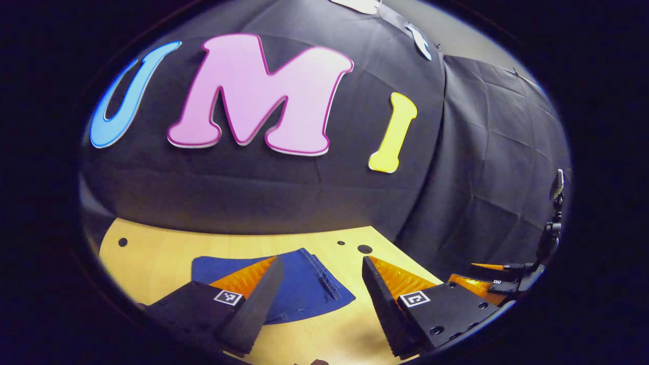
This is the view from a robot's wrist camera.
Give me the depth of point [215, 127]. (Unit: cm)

25.6 cm

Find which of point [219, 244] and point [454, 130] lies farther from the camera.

point [454, 130]

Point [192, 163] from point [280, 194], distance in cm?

23.3 cm

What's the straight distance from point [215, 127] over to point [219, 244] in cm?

35.8 cm

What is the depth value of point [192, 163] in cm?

27.2 cm

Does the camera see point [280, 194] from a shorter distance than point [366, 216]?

yes

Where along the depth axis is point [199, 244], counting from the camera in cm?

34.1 cm

